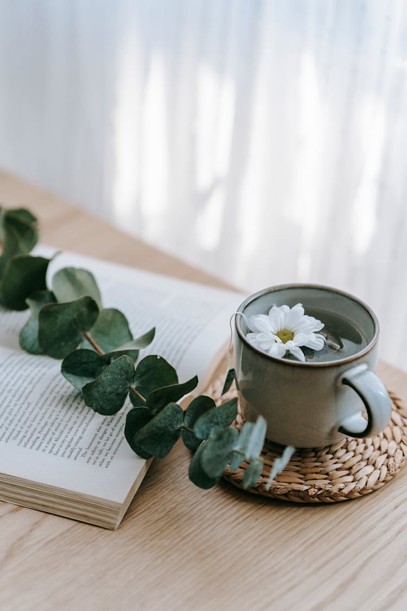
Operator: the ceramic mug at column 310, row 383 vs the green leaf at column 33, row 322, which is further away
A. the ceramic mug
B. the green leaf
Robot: B
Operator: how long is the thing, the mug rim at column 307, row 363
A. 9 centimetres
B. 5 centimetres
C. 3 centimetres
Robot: A
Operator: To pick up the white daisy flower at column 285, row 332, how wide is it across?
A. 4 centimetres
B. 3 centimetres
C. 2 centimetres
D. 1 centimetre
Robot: A
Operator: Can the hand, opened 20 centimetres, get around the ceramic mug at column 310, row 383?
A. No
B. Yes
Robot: B
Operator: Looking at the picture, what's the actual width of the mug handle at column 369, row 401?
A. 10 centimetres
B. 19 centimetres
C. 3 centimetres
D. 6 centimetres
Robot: C
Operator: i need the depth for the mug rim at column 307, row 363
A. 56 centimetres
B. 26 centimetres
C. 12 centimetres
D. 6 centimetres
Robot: A
